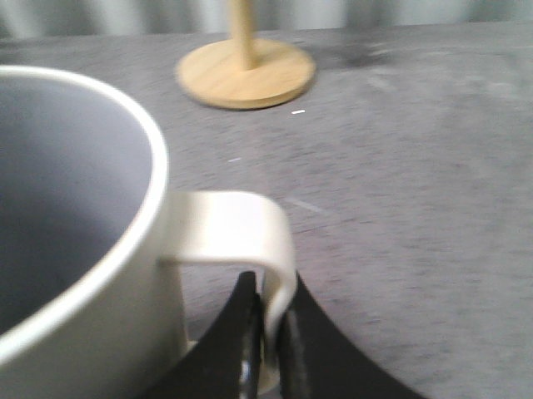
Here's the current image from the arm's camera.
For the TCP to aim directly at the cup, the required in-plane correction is 5 centimetres left and 1 centimetre up.
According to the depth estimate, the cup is 13 centimetres from the camera.
